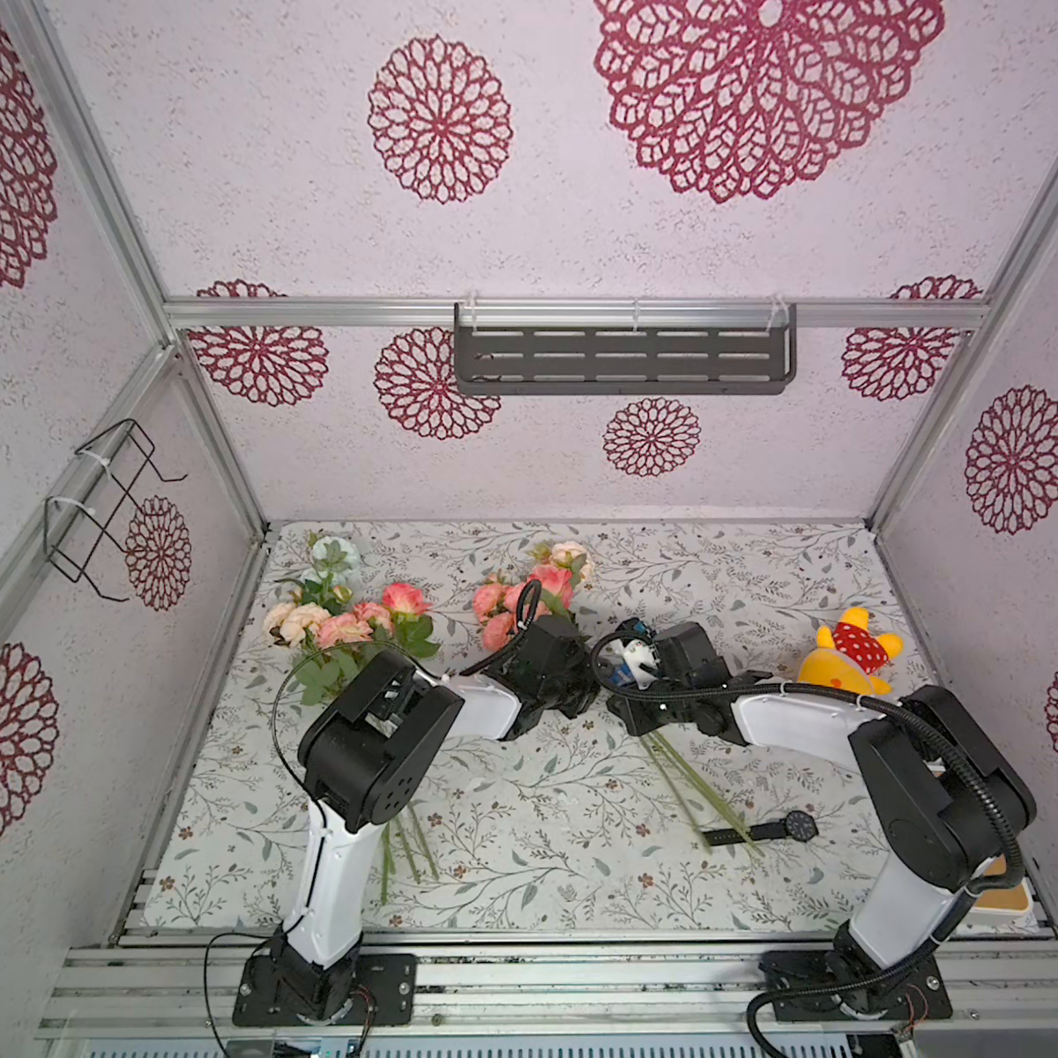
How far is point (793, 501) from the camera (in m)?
1.255
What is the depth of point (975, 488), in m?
1.025
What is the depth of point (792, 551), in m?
1.204
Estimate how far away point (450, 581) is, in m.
1.154
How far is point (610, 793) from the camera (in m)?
0.911
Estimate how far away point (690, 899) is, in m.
0.824
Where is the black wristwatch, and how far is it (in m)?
(800, 825), 0.872 m
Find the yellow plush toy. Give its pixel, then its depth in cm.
(849, 656), 97.1 cm
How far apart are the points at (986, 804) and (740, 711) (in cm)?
26.0
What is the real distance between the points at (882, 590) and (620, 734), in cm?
55.1
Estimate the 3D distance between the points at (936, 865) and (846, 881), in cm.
39.9
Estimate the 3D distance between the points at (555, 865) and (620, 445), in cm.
69.6
